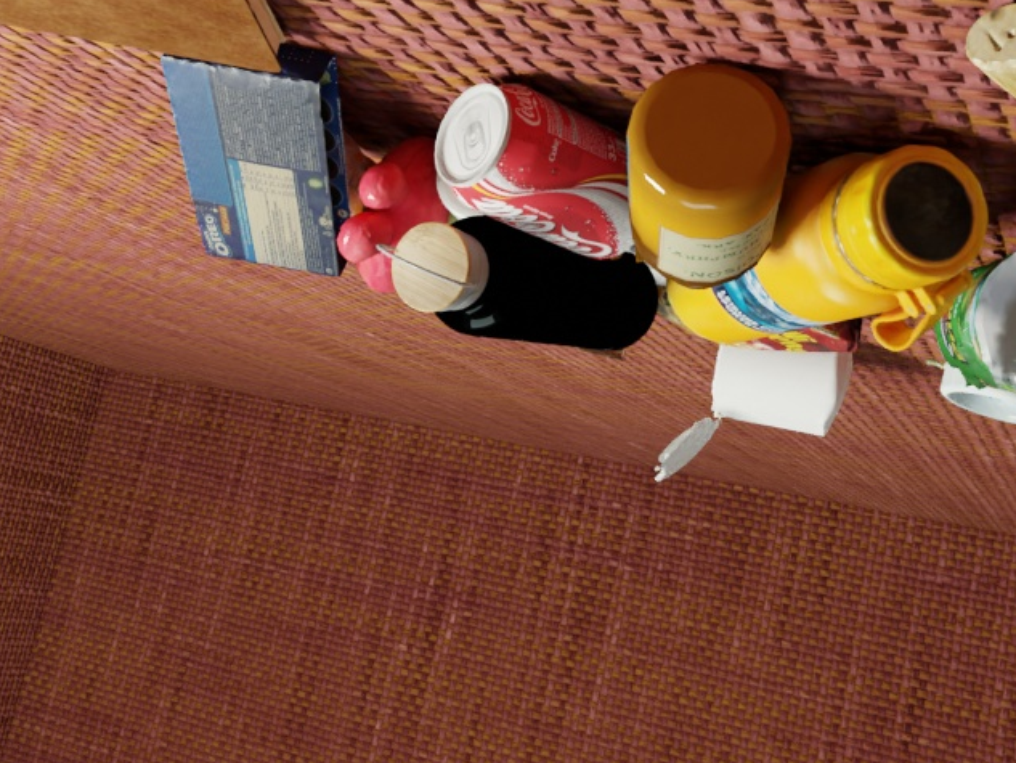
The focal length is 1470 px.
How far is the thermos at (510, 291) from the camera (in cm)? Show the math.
Edges: (392, 251), (654, 322)
Physical size across the view ~ 14.2 cm
Size in pixels = sqrt((654 - 392)**2 + (322 - 251)**2) = 271 px
Depth = focal length * physical size / size in pixels = 1470 * 14.2 / 271 = 77.0 cm
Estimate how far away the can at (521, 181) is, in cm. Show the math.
Edges: (434, 138), (628, 195)
Physical size across the view ~ 9.9 cm
Size in pixels = sqrt((628 - 434)**2 + (195 - 138)**2) = 202 px
Depth = focal length * physical size / size in pixels = 1470 * 9.9 / 202 = 72.0 cm
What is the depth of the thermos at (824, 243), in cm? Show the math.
Edges: (718, 343), (952, 154)
Physical size across the view ~ 15.1 cm
Size in pixels = sqrt((952 - 718)**2 + (343 - 154)**2) = 301 px
Depth = focal length * physical size / size in pixels = 1470 * 15.1 / 301 = 73.7 cm
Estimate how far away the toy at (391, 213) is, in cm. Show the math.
Edges: (433, 138), (341, 254)
Physical size across the view ~ 8.3 cm
Size in pixels = sqrt((433 - 341)**2 + (254 - 138)**2) = 148 px
Depth = focal length * physical size / size in pixels = 1470 * 8.3 / 148 = 82.4 cm
